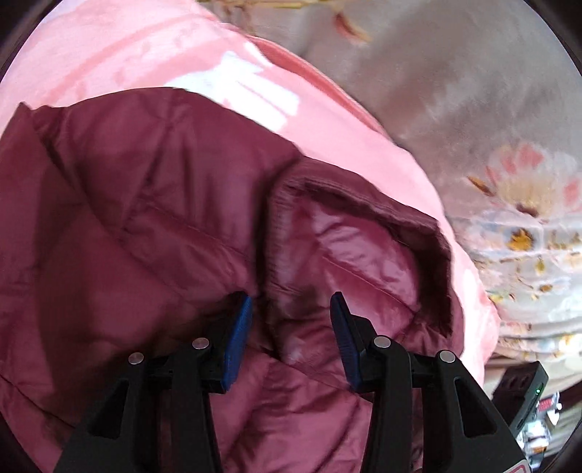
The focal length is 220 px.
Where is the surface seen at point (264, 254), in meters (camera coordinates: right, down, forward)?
(-0.014, 0.005, 0.113)

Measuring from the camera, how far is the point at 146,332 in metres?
0.08

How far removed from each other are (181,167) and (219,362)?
84mm

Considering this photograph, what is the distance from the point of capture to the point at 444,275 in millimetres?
178

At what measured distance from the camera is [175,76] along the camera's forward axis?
4.31 inches

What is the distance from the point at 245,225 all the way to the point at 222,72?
0.14 metres

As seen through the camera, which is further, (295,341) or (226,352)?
(295,341)

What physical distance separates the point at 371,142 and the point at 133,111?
231mm

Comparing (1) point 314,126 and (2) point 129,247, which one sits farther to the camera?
(1) point 314,126

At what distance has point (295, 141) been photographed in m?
0.17

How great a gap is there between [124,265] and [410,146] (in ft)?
1.03

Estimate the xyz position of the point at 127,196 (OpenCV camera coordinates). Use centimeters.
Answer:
(-7.1, -2.0, 7.7)

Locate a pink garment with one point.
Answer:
(120, 55)

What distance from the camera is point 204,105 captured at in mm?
96

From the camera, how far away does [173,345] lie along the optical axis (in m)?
0.08

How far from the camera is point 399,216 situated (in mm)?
136

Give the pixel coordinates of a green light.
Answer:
(538, 392)

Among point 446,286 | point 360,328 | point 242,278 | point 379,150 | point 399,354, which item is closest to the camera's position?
point 399,354

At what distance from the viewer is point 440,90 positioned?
147 millimetres

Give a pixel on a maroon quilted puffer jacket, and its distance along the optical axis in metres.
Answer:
[156, 226], 0.085 metres
